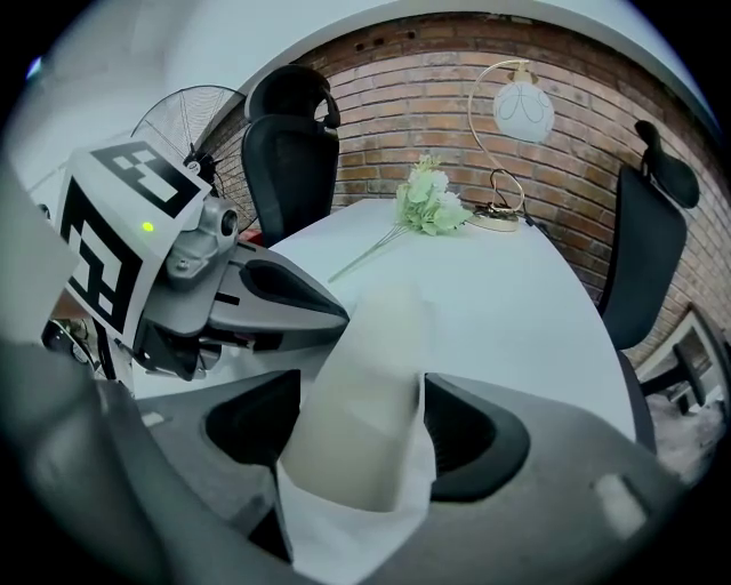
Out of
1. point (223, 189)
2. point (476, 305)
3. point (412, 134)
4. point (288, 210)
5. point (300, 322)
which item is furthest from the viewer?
point (223, 189)

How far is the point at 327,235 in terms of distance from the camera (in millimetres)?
368

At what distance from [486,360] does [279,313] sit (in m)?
0.17

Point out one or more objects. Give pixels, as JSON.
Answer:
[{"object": "case", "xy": [367, 367]}]

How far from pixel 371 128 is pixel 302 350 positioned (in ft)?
2.50

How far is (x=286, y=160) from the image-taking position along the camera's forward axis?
301mm

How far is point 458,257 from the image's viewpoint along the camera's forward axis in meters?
0.25

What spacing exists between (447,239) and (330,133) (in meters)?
0.42

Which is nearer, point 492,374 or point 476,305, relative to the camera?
point 492,374

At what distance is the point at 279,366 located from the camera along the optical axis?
0.14 meters

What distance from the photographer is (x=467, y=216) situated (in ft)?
0.91

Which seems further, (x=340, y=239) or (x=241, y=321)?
(x=340, y=239)

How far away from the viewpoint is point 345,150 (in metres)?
0.61

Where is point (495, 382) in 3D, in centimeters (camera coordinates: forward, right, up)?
(11.0, 10.6, -7.5)

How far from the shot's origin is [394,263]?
25.5 centimetres

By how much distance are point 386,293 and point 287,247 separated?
0.829 feet

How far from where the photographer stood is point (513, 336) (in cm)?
13.8

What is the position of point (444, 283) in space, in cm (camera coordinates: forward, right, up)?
(20.9, 10.3, 0.8)
